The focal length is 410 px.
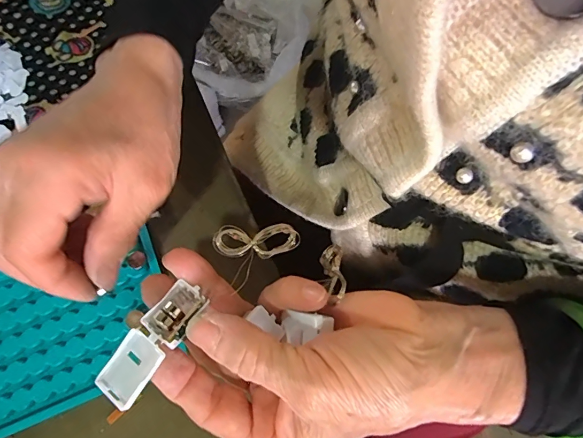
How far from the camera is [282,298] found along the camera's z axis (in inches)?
7.70

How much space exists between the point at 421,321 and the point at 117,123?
163mm

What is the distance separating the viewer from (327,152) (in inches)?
12.20

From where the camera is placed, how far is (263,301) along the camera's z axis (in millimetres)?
203

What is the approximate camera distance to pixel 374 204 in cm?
28.2

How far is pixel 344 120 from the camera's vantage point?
23.1 centimetres

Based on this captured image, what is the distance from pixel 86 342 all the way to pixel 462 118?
0.769ft

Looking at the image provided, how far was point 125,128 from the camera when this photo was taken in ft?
0.611

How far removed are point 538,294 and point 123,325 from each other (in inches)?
10.13

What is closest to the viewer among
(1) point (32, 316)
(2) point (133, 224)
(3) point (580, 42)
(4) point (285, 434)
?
(3) point (580, 42)

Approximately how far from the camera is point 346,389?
159 millimetres

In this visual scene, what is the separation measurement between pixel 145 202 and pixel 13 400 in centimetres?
14.4

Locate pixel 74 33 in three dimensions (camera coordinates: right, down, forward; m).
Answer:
(-0.170, -0.145, 0.320)

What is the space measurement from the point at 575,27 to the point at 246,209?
199mm

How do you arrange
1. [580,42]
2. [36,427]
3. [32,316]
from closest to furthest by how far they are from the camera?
[580,42] < [36,427] < [32,316]

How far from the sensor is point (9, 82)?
0.302 m

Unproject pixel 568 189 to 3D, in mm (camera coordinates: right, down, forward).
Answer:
(102, -11, 152)

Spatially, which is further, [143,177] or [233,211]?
[233,211]

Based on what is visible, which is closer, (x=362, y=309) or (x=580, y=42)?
(x=580, y=42)

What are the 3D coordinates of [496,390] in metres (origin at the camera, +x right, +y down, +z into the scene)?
(0.091, 0.076, 0.181)

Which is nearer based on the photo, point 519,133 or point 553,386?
point 519,133

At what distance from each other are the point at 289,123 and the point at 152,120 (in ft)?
0.692

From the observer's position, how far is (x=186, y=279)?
0.186m
